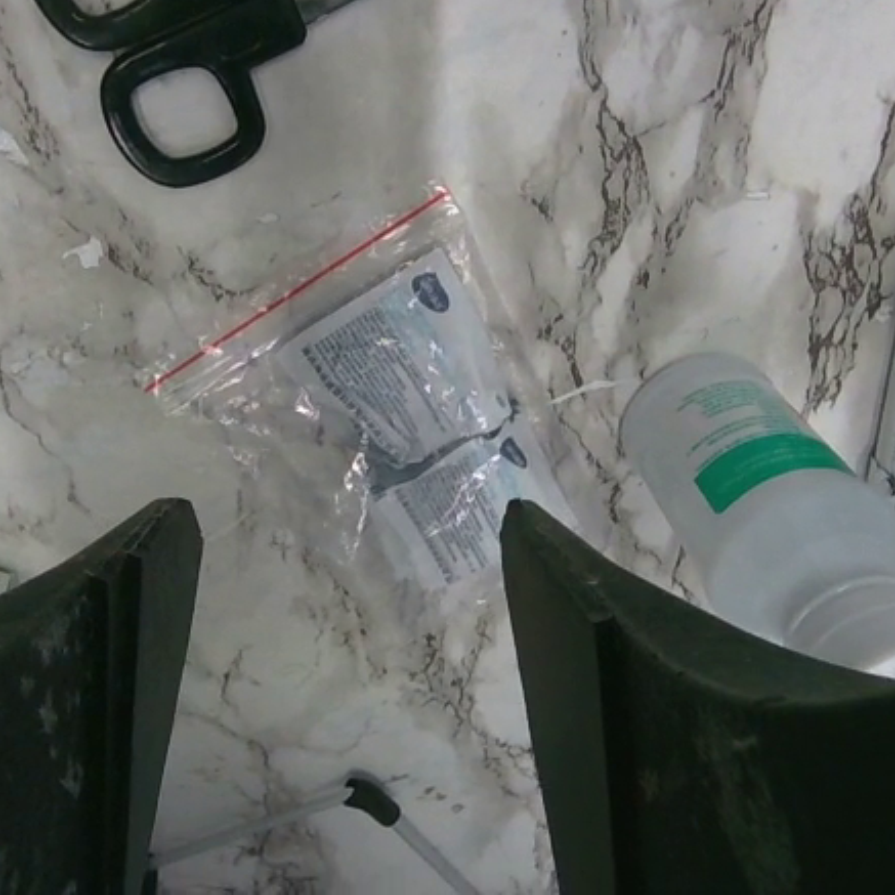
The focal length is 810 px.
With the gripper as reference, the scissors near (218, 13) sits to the left.
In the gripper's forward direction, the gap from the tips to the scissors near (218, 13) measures three inches.
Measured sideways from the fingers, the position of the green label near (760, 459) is four inches to the right.
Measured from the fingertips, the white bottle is four inches away.
